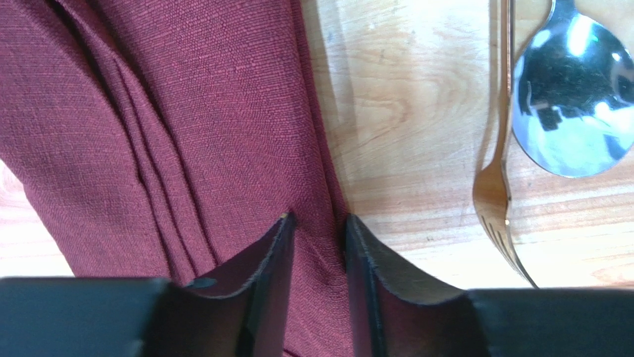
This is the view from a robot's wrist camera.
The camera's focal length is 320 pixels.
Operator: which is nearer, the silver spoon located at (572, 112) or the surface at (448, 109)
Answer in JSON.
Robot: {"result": "silver spoon located at (572, 112)"}
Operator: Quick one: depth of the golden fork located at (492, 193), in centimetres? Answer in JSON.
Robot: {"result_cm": 12.1}
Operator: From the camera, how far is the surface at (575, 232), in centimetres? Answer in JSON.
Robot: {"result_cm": 13.4}
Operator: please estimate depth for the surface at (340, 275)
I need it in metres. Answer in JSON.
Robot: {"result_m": 0.157}
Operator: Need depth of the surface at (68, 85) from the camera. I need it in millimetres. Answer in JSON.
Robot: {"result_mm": 138}
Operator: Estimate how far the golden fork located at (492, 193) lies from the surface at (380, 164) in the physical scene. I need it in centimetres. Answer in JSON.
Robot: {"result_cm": 4.4}
